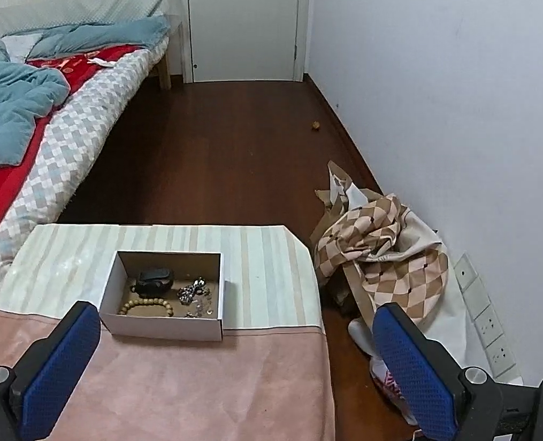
<question>So which is further, the table at x=184, y=408 or pixel x=373, y=126?
[A] the table at x=184, y=408
[B] pixel x=373, y=126</question>
<answer>B</answer>
<question>Which is closer to the camera if you compare pixel x=98, y=270 and pixel x=208, y=131?
[A] pixel x=208, y=131
[B] pixel x=98, y=270</question>
<answer>B</answer>
<question>depth of pixel x=279, y=213
[A] 253 cm
[B] 68 cm
[C] 131 cm
[D] 35 cm</question>
<answer>C</answer>
<question>If I drew a straight line from pixel x=368, y=25 to the table at x=184, y=408, how long would it be?
[A] 227 cm
[B] 535 cm
[C] 348 cm
[D] 148 cm</question>
<answer>D</answer>
